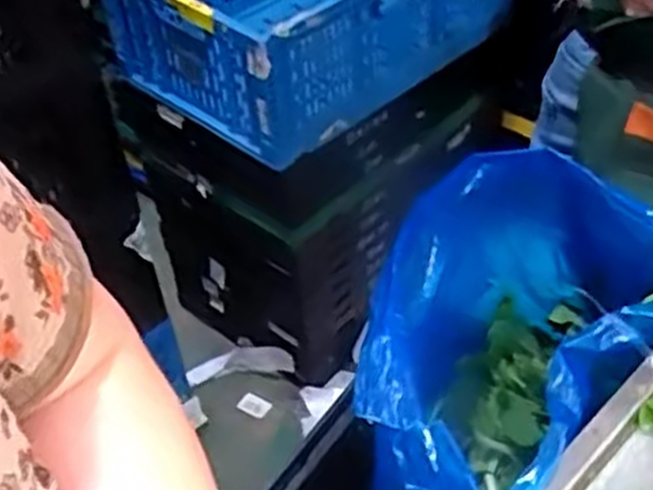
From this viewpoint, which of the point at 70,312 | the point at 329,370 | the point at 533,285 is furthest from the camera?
the point at 329,370

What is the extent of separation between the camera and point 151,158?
1616mm

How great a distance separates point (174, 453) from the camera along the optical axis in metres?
0.360

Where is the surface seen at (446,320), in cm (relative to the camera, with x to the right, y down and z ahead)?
(13.5, 8.4, 94.3)

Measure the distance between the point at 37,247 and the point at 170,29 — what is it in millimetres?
1078

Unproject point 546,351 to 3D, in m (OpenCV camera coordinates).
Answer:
(0.239, 0.116, 0.911)

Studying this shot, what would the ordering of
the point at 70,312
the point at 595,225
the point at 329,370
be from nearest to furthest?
the point at 70,312 → the point at 595,225 → the point at 329,370

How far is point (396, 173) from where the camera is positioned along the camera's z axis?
152.0cm

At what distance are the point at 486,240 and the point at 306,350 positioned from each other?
80.0 cm

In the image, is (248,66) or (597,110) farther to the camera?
(248,66)

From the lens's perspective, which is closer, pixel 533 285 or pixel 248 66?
pixel 533 285

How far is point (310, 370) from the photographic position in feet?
5.471

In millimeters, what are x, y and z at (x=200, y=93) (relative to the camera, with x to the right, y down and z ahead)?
(-196, -238, 1392)

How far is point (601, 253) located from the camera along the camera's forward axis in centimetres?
80.5

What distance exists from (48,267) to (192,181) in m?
1.254

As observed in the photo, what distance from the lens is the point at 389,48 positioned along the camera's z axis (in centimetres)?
144.8

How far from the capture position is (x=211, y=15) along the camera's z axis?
122.9cm

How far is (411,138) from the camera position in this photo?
155.1cm

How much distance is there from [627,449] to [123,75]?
1.152 metres

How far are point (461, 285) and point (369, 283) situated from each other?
69.7 cm

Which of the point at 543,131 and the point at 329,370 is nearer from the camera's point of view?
the point at 543,131

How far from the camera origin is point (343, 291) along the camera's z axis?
5.070ft

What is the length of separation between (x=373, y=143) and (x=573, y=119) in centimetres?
62.8
